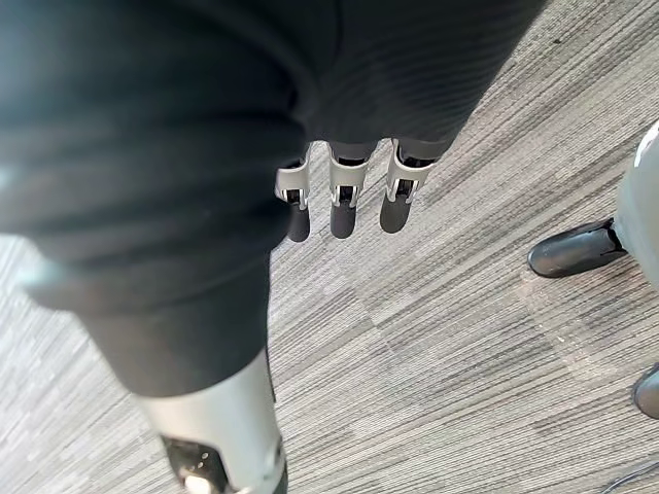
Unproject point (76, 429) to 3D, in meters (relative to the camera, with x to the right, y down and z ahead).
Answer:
(-1.083, 0.746, 1.337)

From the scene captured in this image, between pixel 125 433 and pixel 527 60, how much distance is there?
1.59 metres

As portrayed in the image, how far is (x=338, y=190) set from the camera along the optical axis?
0.17 meters

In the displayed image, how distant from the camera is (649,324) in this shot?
0.45m

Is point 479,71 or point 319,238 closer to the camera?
point 479,71

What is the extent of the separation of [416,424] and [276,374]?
348 mm

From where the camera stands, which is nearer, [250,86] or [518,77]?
[250,86]

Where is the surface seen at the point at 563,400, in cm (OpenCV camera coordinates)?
(39.3, 23.1, 50.2)

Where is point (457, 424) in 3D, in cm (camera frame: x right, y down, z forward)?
(25.4, 31.1, 58.3)

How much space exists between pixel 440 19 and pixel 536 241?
0.55 meters

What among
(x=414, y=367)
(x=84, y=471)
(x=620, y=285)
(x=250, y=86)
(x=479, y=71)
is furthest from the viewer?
(x=84, y=471)

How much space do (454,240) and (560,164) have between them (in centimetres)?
19.3

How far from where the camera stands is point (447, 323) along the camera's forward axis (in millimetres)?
581

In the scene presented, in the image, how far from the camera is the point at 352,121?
0.281 feet

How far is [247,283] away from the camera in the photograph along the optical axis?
0.06 m

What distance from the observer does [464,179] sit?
551 millimetres

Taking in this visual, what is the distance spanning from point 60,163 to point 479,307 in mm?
609

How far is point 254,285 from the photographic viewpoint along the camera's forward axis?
62 millimetres

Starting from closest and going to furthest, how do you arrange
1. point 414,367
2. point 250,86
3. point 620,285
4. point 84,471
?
1. point 250,86
2. point 620,285
3. point 414,367
4. point 84,471

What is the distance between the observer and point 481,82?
0.259ft

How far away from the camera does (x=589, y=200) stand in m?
0.47

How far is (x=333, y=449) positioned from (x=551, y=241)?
0.62 m

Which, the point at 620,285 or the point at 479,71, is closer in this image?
the point at 479,71
